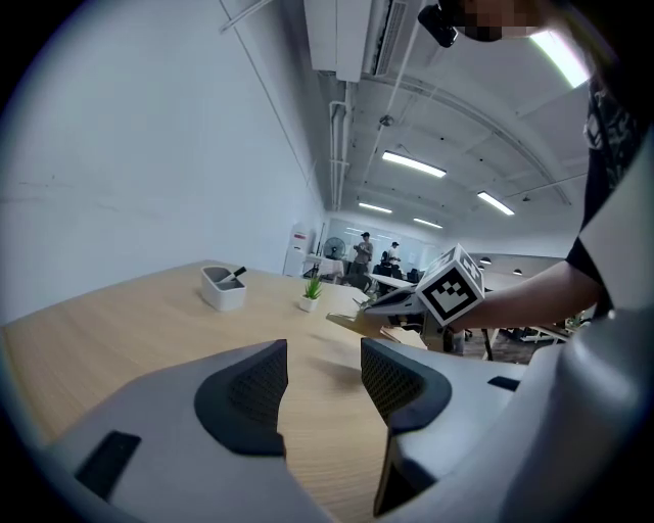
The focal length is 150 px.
> Roughly how far is point <360, 403> from point <197, 219> in the actual scene, in mm?
1101 millimetres
> Tell me if point <197, 219> is nearer to the camera than 400 millimetres. Write 1 for yes and 0 for no.
0
> Ranking point <230, 313> and point <452, 184> by distance from the camera, which comes out farther?
point <452, 184>
